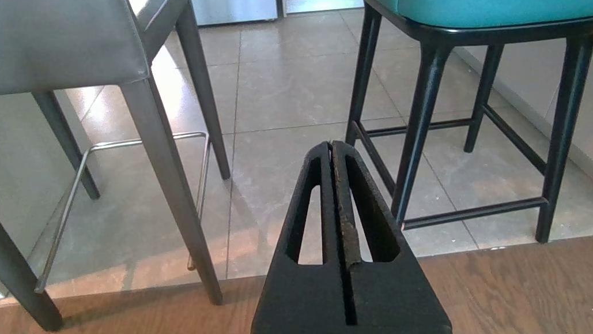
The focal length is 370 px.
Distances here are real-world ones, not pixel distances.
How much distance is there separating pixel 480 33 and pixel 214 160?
2.852 feet

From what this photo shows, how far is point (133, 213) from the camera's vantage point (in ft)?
3.37

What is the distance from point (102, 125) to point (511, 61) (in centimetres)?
146.7

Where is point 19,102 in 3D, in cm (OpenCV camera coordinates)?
(-71.7, -16.7, 95.7)

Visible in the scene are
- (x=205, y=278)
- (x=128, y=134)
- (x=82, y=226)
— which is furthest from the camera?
(x=128, y=134)

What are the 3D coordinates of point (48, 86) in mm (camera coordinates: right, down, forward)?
(-317, -103, 473)

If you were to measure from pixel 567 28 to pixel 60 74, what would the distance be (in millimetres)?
697

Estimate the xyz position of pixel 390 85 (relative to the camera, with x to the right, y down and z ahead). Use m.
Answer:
(0.385, -0.334, 1.512)

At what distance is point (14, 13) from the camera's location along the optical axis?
1.360 ft

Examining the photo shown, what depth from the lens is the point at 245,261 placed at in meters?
0.89

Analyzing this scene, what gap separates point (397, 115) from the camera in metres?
1.34

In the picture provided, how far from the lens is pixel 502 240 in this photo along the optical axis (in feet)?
2.89

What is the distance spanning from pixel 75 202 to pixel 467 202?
1.10 m

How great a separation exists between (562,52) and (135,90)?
1.09m

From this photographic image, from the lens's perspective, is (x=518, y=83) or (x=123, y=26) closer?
(x=123, y=26)

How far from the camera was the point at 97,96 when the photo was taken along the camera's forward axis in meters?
1.56

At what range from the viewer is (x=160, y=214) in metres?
1.02

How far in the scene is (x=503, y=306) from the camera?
2.489ft

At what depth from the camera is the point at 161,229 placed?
3.203 ft

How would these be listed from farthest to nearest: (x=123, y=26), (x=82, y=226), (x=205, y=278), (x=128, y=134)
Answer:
(x=128, y=134) → (x=82, y=226) → (x=205, y=278) → (x=123, y=26)

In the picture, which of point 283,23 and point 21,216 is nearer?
point 21,216

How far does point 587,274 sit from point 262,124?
39.60 inches

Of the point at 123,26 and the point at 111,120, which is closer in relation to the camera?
the point at 123,26
